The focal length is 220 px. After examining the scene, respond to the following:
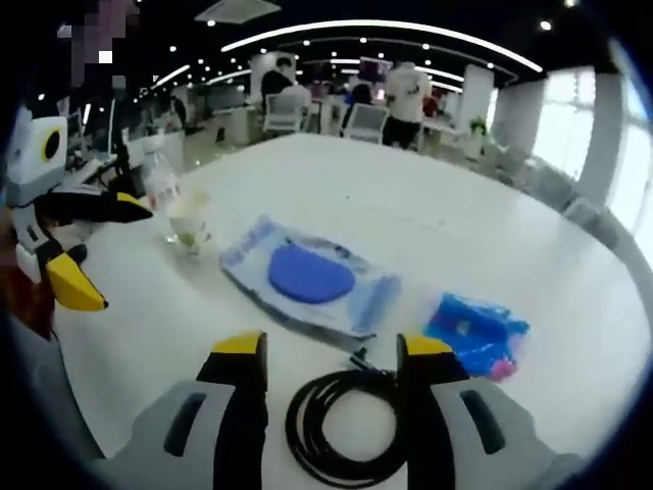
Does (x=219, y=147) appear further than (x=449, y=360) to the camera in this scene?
Yes

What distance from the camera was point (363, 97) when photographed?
198.1 cm

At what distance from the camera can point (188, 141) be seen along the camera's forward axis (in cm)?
393.4

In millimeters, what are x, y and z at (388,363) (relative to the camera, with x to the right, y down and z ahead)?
(54, 115, 175)

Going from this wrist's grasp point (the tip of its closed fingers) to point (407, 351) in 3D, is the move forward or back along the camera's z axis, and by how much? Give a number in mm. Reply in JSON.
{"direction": "back", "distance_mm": 51}

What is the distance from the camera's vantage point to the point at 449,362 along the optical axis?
0.206 feet

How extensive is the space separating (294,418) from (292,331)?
0.09 m

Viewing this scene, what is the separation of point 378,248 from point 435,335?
6.09 inches

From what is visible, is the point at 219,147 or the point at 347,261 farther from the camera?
the point at 219,147

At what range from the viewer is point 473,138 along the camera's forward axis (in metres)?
2.14

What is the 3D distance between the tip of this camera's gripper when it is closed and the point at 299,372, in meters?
0.08

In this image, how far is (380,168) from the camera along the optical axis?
0.60m

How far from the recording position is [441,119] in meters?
4.21

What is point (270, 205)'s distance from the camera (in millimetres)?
392

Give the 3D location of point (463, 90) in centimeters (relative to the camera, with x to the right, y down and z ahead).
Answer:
(318.7, -361.8, 352.3)

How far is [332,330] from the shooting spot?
0.19 m

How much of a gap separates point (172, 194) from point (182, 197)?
0.03 metres

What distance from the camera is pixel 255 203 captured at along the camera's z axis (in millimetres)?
396

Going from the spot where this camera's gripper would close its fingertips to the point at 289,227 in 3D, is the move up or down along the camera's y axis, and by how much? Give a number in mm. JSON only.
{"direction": "up", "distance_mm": 77}

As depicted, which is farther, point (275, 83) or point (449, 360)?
point (275, 83)

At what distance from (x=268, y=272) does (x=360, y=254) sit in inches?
4.95

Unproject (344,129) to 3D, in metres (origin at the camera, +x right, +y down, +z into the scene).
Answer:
(0.146, -1.218, 2.141)

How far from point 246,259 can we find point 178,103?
551.9cm

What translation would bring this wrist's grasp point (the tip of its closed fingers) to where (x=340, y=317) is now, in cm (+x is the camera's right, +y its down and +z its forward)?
(-0.2, 1.9, 7.2)

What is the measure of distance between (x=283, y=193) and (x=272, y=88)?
111.48 inches

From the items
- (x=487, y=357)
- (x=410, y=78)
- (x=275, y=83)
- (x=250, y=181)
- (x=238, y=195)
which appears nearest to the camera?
(x=487, y=357)

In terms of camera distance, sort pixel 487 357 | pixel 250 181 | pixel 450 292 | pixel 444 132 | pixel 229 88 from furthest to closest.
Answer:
pixel 229 88 → pixel 444 132 → pixel 250 181 → pixel 450 292 → pixel 487 357
